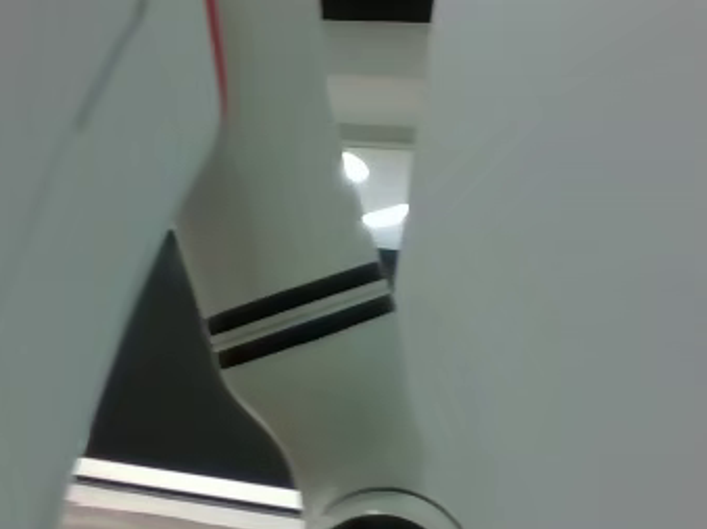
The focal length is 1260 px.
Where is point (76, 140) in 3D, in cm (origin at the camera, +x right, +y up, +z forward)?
(-6.2, 2.8, 28.3)

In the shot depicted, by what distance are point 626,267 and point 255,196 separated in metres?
0.34

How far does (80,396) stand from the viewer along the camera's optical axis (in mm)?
303

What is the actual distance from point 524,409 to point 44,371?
46.8 centimetres

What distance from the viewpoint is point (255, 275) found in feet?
1.44

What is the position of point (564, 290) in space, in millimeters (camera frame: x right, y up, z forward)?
(119, -15, 722)

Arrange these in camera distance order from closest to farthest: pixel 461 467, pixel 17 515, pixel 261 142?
1. pixel 17 515
2. pixel 261 142
3. pixel 461 467

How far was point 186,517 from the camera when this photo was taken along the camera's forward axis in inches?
132.84

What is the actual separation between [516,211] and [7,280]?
0.51m

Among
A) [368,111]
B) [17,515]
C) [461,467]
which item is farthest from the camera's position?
[368,111]

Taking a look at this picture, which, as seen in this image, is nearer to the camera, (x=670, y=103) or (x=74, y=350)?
(x=74, y=350)

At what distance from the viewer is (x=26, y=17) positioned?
0.26 meters

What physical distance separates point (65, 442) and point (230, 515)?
3111 mm

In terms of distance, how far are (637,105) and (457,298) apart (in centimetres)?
14.8

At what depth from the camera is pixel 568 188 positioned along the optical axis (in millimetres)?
732

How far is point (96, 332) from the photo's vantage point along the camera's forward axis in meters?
0.31

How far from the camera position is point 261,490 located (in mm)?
3306

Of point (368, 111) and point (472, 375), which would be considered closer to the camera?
point (472, 375)

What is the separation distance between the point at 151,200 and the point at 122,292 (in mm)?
26

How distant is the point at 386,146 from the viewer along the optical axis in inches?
102.85

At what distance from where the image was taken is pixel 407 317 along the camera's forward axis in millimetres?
744

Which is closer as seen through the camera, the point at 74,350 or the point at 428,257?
the point at 74,350

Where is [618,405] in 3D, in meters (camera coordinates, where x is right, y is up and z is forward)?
(0.147, -0.078, 0.703)
